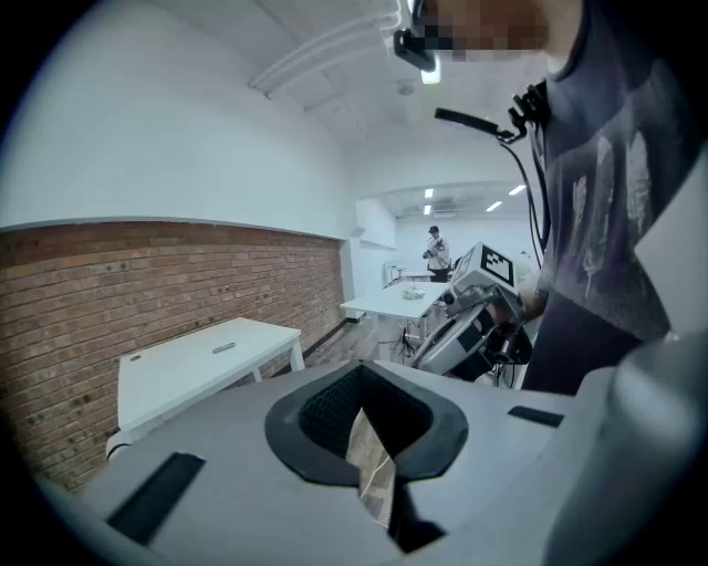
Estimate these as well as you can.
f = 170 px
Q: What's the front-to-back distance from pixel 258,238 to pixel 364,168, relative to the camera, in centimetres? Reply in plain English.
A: The front-to-back separation from pixel 258,238 back to pixel 364,168 is 108 centimeters.
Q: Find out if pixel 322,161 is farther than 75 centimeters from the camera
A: yes
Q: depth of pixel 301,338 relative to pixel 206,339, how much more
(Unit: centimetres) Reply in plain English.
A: Along the optical axis, pixel 301,338 lies beyond pixel 206,339 by 103 centimeters.
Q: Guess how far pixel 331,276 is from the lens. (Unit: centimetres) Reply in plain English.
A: The distance from the camera to pixel 331,276 comes out to 212 centimeters.
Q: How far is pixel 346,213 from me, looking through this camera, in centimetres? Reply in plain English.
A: From the lens, pixel 346,213 is about 215 centimeters away.
